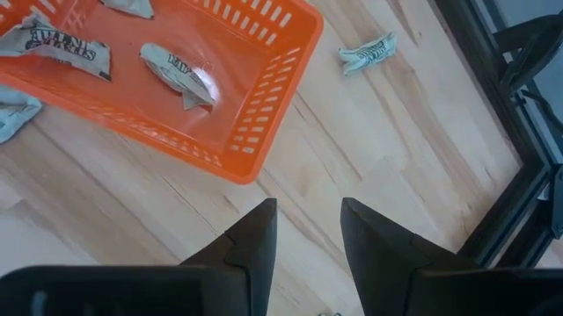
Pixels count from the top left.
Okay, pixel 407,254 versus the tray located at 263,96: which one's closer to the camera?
I'd say pixel 407,254.
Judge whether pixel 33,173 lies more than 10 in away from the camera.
no
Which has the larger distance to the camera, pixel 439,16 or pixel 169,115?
Pixel 439,16 is the farther one.
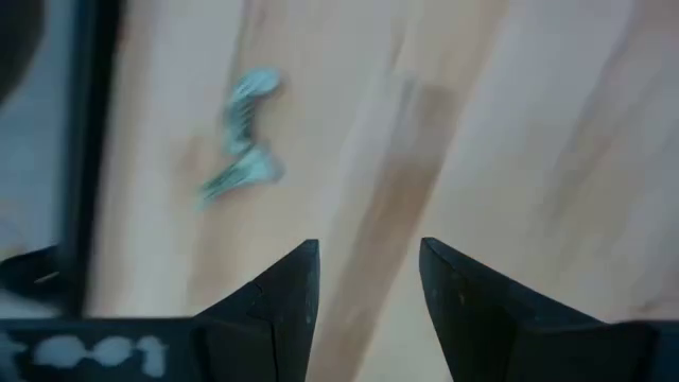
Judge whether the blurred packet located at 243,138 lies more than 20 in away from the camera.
no
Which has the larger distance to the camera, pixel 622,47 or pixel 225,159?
Pixel 225,159 is the farther one.
